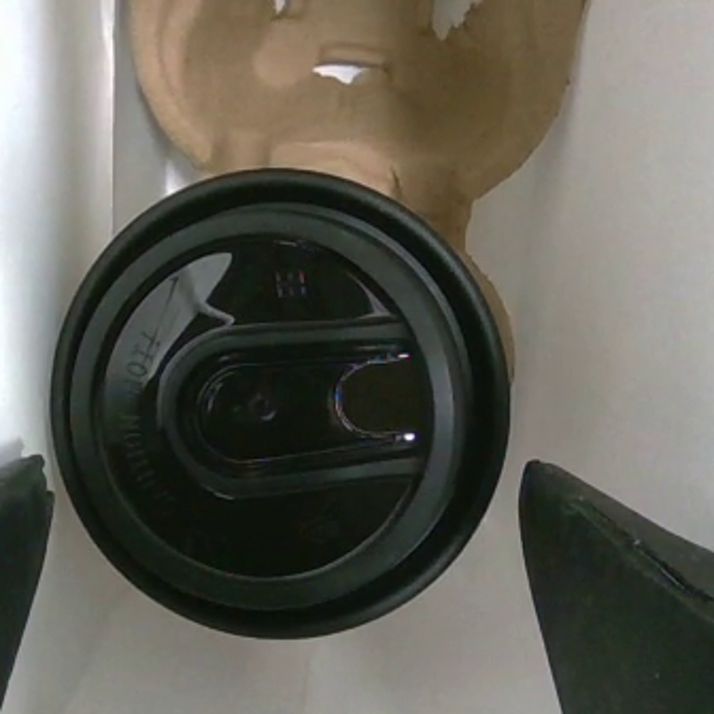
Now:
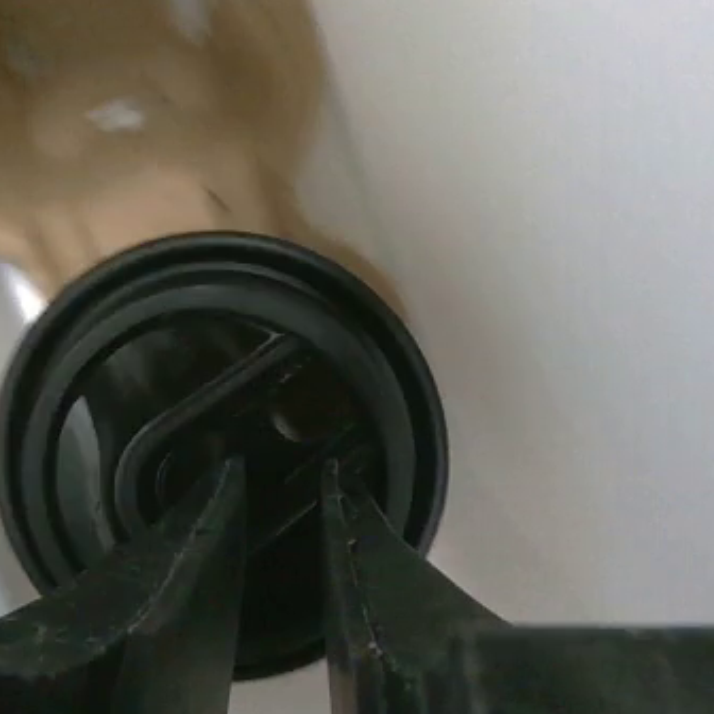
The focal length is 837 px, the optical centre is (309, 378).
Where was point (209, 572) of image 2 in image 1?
on the gripper
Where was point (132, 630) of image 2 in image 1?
on the gripper
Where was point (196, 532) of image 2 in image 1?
on the gripper
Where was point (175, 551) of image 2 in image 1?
on the gripper
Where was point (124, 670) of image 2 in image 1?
on the gripper
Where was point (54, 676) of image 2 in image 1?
on the gripper
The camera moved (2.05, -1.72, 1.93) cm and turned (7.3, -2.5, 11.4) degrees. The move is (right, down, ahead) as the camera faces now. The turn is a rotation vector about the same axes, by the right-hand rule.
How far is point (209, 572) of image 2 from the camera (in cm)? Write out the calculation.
In image 1: it moves with the camera, so can't triangulate
Estimated depth ≈ 11.4 cm
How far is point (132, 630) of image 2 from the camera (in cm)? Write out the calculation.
In image 1: it moves with the camera, so can't triangulate
Estimated depth ≈ 7.6 cm
